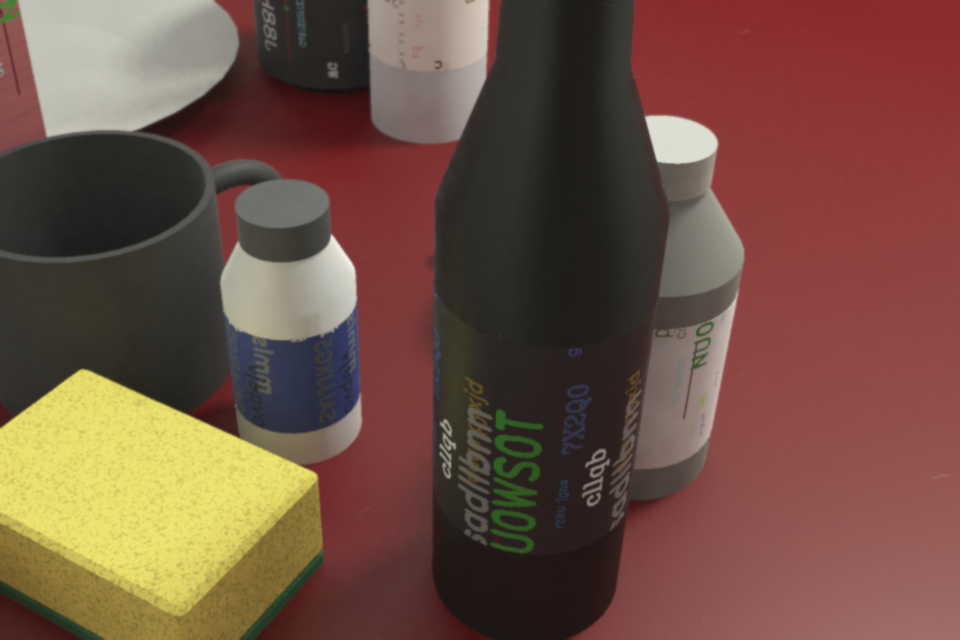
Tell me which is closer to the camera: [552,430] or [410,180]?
[552,430]

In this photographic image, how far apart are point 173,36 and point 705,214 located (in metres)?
0.42

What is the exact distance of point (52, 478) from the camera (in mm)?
360

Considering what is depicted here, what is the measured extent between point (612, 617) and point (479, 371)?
112 millimetres

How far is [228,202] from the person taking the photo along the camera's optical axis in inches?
22.21

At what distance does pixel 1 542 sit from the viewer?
35.5 centimetres

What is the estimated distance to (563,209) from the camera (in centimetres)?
27.8

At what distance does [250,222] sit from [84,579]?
4.61 inches

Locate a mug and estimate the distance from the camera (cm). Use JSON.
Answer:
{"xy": [122, 295], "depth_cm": 40.1}

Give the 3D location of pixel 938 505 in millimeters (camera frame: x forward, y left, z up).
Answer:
(418, -159, -64)

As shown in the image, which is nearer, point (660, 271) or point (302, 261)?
point (660, 271)

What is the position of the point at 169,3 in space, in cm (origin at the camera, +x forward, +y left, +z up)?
(71.3, 18.4, 18.8)

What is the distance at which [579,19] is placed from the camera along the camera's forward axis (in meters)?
0.26

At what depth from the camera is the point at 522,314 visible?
0.29m

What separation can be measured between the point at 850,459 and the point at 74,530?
0.874 ft

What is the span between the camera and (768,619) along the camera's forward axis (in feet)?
1.23

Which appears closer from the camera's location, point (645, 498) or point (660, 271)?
point (660, 271)

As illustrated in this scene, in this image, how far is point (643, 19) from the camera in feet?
2.46
